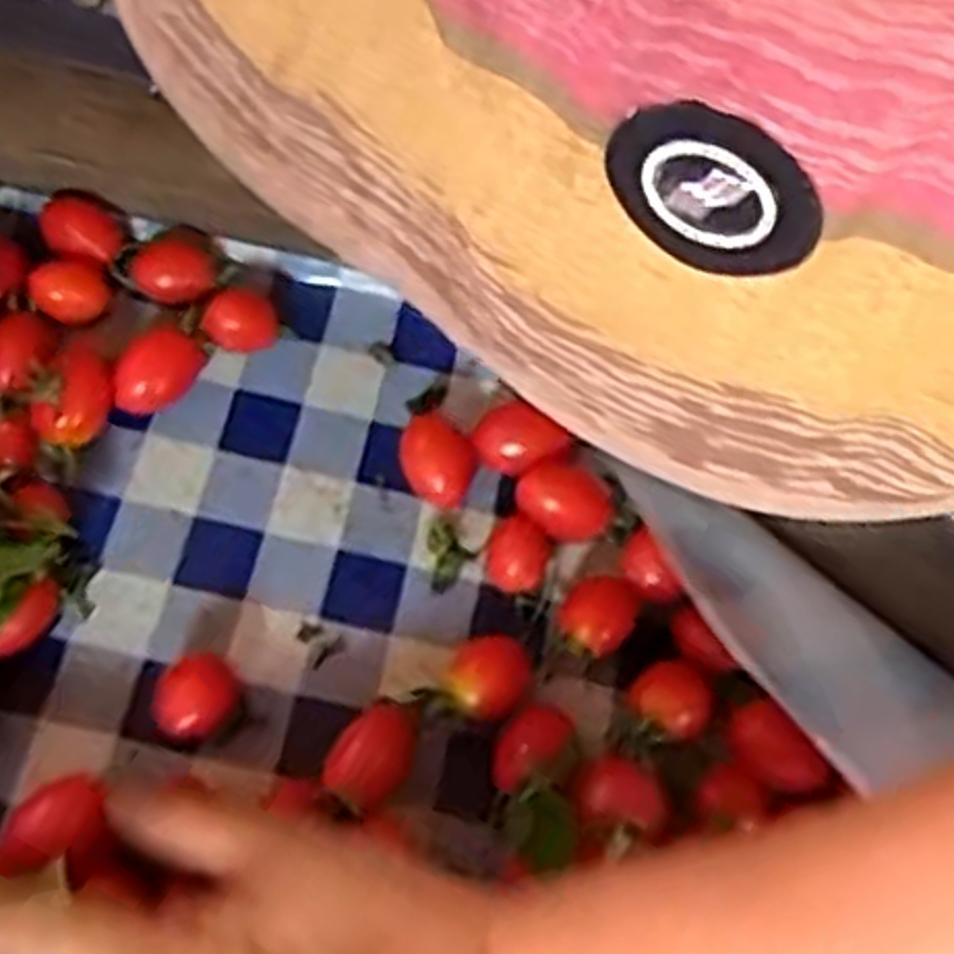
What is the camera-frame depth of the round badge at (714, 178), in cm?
20.6
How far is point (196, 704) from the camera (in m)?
0.363
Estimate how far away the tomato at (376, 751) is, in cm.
37.0
